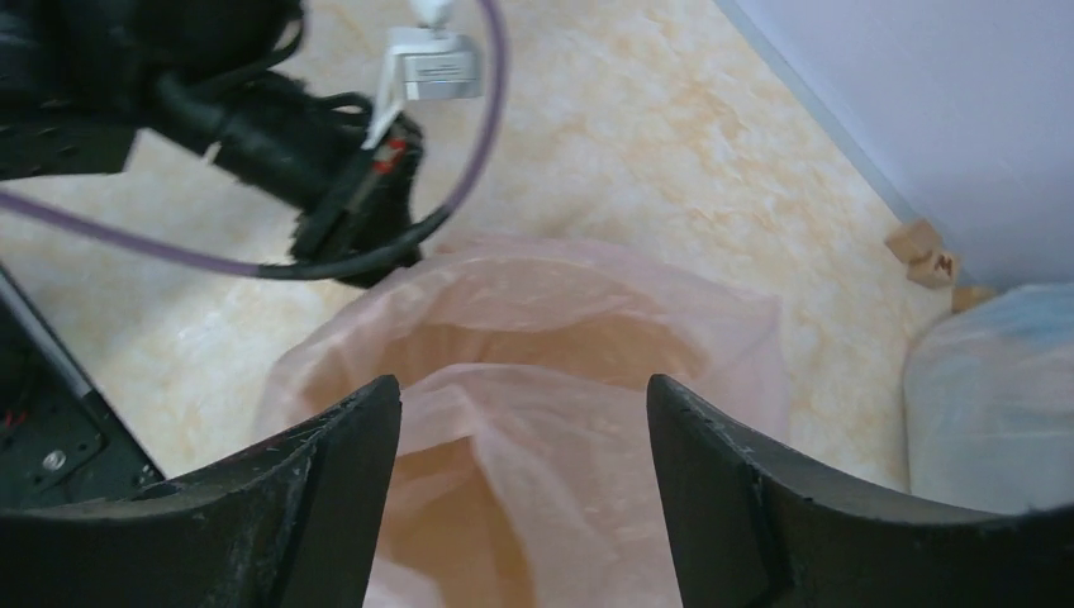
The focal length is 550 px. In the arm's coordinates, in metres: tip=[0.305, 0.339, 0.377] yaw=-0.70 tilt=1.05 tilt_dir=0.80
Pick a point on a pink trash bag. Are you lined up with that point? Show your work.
Pink trash bag: at (523, 332)
Going straight down, the gripper lands at: (482, 399)
Offset right in the image ≈ 0.014 m
Offset up in the image ≈ 0.033 m
Image right, in the arm's axes = (cos(yaw), sin(yaw)) = (cos(-0.70), sin(-0.70)) = (0.765, -0.644)
Image up, in the arm's axes = (-sin(yaw), cos(yaw)) = (0.644, 0.765)
Move = offset right × image right + offset up × image up = 0.014 × (0.765, -0.644) + 0.033 × (0.644, 0.765) = (0.032, 0.016) m
New position = tip + move = (0.305, 0.339) + (0.032, 0.016) = (0.337, 0.355) m
Length of the move = √(0.032² + 0.016²) = 0.036 m
Lined up (within 0.02 m)? 0.036 ≥ 0.02, so no
